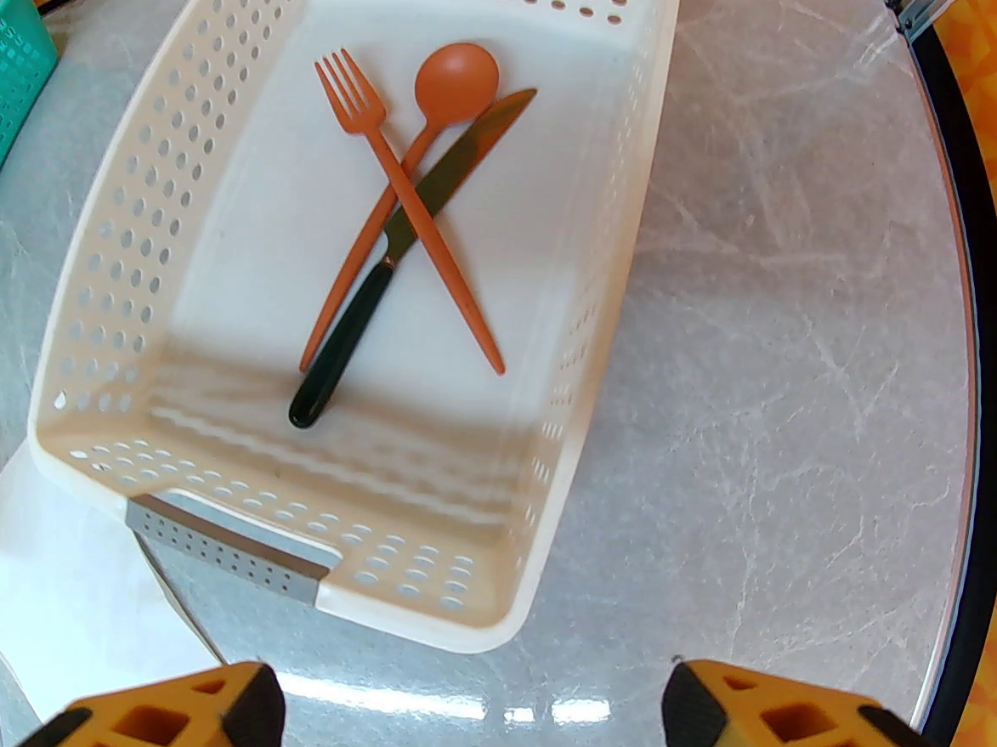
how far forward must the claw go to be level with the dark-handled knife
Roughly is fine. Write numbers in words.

Eighteen centimetres.

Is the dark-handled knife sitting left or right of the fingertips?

Left.

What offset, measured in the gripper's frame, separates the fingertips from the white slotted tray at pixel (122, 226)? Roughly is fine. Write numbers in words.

Fifteen centimetres to the left, six centimetres up and sixteen centimetres forward.

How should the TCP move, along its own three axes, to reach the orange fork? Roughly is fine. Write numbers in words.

Two centimetres to the left, five centimetres up and twenty centimetres forward.

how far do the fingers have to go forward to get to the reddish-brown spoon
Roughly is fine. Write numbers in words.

Twenty-two centimetres.

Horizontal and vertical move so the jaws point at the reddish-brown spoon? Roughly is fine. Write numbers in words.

One centimetre to the left and eleven centimetres up.

